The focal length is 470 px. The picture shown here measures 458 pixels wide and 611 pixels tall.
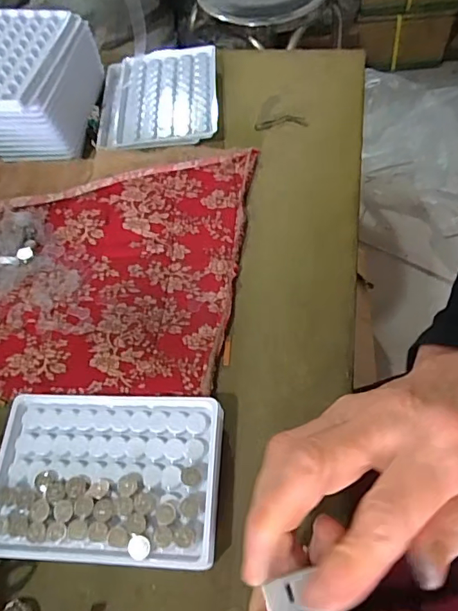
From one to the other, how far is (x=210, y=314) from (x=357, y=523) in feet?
0.61

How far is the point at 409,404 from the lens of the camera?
0.19 metres

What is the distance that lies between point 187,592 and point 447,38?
1.91 metres

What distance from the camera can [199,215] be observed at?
1.234 feet

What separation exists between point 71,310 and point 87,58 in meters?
0.26

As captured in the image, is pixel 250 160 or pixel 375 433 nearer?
pixel 375 433

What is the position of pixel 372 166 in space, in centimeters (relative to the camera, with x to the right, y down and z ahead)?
(39.2, -37.4, 134.9)

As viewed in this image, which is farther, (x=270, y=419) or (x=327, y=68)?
(x=327, y=68)

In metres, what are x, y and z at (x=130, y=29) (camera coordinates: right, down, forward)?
(-0.304, -0.834, 1.518)

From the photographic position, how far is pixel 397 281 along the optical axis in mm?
1207

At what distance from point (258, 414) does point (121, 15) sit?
4.990 ft

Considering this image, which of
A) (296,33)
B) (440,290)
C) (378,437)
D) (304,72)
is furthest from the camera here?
(440,290)

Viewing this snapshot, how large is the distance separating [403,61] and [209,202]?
1.66 meters

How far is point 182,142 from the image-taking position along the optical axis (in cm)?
43.2

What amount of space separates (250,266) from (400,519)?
233 mm

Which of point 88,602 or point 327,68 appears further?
point 327,68

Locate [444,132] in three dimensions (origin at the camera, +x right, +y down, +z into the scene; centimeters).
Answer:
(55.3, -44.0, 128.2)

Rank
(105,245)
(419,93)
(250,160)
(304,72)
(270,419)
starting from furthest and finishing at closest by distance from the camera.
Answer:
1. (419,93)
2. (304,72)
3. (250,160)
4. (105,245)
5. (270,419)

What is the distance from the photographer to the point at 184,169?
39.8cm

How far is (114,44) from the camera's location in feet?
5.02

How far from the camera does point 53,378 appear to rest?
31.1cm

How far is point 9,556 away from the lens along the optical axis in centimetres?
23.8

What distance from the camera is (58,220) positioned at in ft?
1.26
